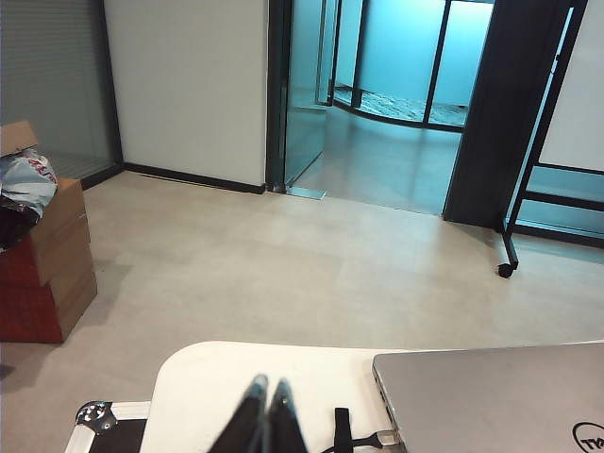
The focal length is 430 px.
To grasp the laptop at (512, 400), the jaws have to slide right.
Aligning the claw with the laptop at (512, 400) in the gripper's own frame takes 19 cm right and 24 cm down.
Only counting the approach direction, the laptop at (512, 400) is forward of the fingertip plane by 20 cm.
